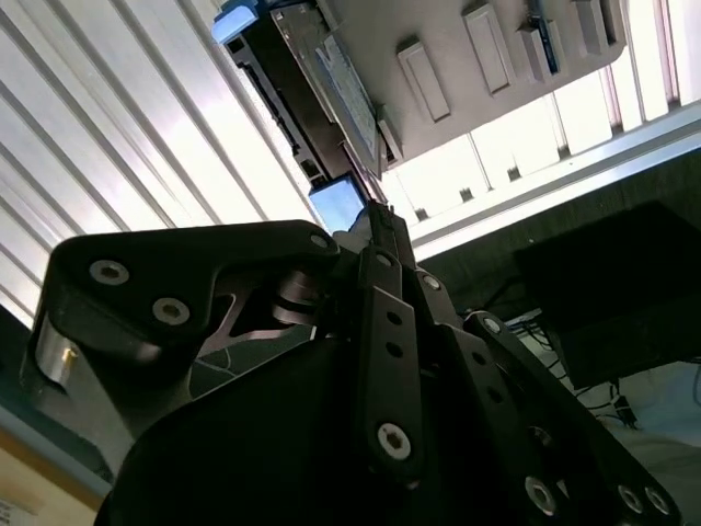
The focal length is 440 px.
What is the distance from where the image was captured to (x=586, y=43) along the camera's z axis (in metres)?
0.283

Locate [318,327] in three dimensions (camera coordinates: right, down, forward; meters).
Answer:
(-0.008, 0.018, 0.114)

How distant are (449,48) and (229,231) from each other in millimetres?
251

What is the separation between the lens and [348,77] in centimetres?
25.5

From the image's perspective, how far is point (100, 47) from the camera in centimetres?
30.6

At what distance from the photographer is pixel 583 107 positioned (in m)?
0.314

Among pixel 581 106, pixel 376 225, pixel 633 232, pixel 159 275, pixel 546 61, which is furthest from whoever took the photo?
pixel 633 232

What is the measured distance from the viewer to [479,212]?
0.363m

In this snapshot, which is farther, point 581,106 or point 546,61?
point 581,106

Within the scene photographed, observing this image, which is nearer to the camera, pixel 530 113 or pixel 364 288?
pixel 364 288

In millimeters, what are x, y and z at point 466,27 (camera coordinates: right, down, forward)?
(77, -153, 284)

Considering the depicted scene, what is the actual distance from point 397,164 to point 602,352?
1018 millimetres

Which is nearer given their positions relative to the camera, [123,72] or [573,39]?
[573,39]

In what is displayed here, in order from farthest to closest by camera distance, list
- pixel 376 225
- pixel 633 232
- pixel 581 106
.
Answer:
1. pixel 633 232
2. pixel 581 106
3. pixel 376 225

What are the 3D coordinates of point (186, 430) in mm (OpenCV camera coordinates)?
(-23, 24, 62)

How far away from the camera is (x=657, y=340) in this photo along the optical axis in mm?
1036

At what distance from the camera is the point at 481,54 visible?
0.936ft

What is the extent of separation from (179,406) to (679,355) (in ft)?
4.301

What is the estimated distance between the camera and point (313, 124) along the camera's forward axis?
0.177 meters

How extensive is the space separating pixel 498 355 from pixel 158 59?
31.3cm

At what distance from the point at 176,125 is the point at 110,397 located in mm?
307

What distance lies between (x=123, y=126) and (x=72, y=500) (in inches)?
27.38

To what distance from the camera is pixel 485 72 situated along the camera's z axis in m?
0.292
